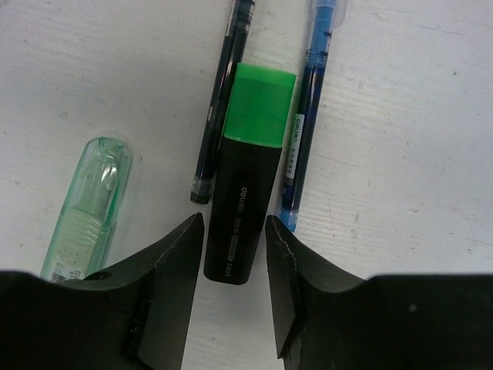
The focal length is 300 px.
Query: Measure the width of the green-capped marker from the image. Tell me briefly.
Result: Around 1.0 in, I'd say.
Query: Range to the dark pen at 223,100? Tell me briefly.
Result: Roughly 5.3 in.
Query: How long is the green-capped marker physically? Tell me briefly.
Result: 4.0 in, roughly.
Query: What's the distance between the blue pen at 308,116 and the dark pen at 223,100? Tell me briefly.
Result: Just about 1.5 in.
